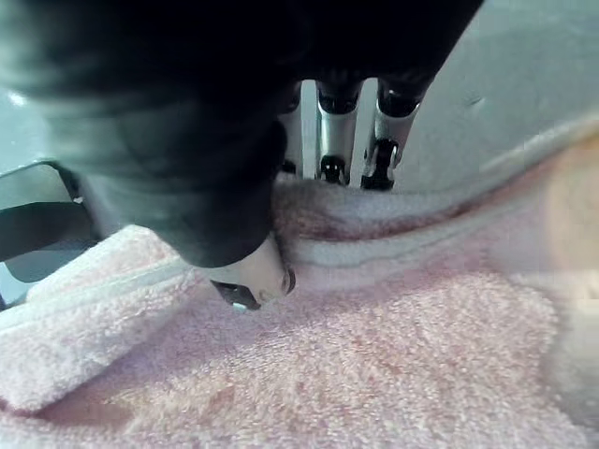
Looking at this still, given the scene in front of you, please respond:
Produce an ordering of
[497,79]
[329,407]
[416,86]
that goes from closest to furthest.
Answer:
[416,86] → [329,407] → [497,79]

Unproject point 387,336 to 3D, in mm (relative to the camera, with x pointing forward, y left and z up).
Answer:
(122, -42, -44)

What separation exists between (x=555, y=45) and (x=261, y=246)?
0.19m

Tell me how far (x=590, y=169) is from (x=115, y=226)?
0.817ft

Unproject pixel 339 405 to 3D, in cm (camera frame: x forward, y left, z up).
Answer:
(11.7, -2.0, -7.1)

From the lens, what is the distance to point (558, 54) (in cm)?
14.3

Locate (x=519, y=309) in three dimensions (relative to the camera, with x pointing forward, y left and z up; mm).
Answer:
(142, -116, -38)

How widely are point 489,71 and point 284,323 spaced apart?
0.16m

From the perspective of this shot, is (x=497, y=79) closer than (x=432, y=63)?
No

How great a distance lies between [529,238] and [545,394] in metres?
0.07

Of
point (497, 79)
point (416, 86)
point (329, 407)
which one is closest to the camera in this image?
point (416, 86)

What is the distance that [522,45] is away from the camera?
14.4 cm

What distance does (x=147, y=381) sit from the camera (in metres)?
0.12

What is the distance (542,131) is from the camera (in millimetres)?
146

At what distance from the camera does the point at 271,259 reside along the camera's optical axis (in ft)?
0.30

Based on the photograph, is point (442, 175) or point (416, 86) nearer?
point (416, 86)

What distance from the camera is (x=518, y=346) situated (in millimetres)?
139

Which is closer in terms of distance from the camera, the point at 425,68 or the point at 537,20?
the point at 425,68

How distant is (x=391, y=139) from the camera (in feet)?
0.41

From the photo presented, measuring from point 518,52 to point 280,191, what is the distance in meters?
0.15

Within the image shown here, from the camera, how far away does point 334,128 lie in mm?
124

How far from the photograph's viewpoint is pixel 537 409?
0.433ft
